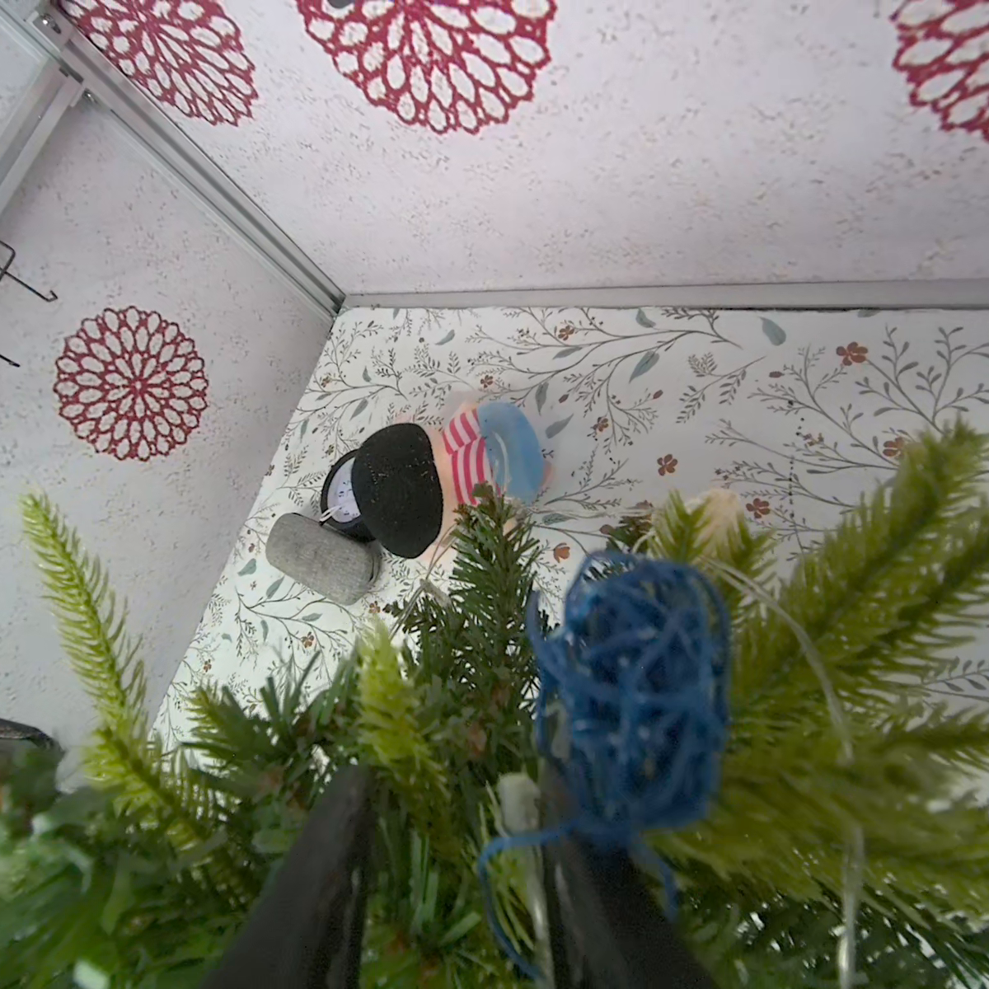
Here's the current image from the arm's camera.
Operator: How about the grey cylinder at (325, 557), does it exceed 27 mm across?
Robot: Yes.
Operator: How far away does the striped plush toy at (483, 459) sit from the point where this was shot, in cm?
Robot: 46.8
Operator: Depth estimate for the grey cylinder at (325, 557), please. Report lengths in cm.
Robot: 57.5
